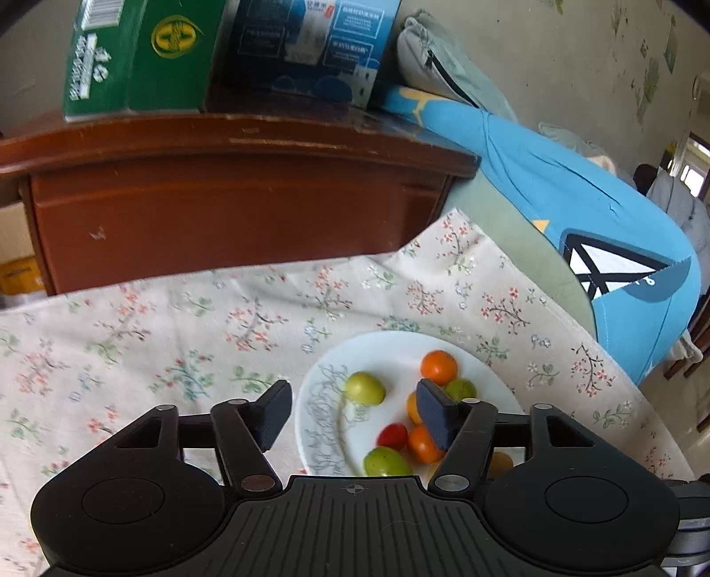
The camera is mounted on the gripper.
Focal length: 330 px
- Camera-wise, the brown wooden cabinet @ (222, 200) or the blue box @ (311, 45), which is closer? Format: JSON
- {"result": "brown wooden cabinet"}
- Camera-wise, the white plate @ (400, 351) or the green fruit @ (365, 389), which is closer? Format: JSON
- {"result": "green fruit"}
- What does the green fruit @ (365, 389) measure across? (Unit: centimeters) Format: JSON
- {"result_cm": 3.2}
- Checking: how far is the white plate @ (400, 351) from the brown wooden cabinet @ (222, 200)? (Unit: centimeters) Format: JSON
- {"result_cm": 20.8}
